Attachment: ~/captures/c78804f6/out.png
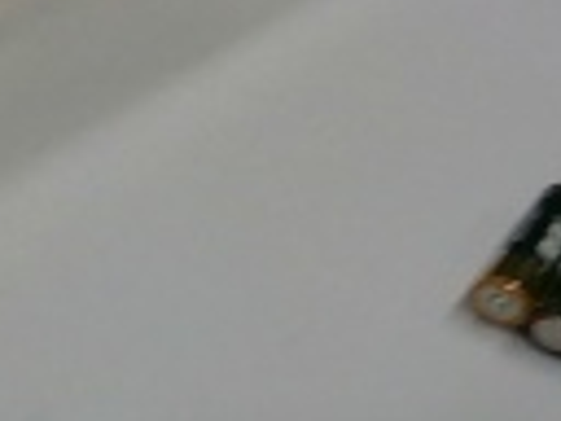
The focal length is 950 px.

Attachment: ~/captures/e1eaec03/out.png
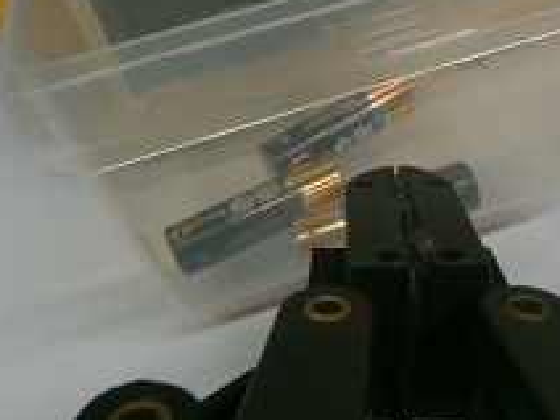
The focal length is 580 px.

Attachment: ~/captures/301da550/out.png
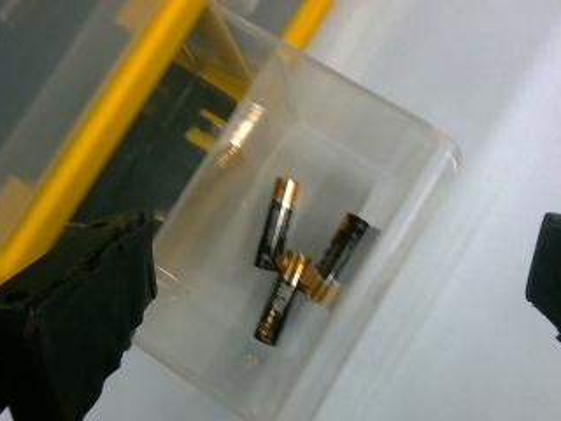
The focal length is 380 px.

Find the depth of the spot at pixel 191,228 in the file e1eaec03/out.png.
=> 126 millimetres
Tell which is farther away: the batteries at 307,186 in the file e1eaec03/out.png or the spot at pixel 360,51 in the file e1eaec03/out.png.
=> the batteries at 307,186 in the file e1eaec03/out.png
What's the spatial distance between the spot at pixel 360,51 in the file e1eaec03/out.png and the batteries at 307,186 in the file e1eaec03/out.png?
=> 39 millimetres
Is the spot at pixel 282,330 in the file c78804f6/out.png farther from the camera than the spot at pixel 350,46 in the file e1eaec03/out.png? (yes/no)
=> yes
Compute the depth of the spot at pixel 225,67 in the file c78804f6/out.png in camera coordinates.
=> 330 millimetres
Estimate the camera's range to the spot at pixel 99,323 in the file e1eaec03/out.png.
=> 177 millimetres
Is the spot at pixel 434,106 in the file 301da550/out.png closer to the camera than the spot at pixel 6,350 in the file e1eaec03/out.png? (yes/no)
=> no
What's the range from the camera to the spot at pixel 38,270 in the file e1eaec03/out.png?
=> 195 millimetres
